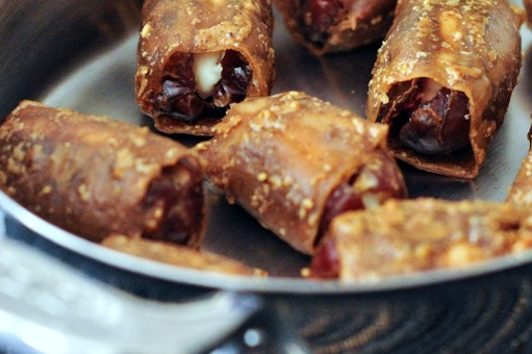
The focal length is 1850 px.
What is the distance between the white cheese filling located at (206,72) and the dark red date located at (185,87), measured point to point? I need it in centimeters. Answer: 0.5
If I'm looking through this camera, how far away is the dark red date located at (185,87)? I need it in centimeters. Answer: 35.1
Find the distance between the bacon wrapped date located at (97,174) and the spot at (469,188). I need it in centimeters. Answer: 7.4
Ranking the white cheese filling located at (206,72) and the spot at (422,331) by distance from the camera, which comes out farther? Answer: white cheese filling located at (206,72)
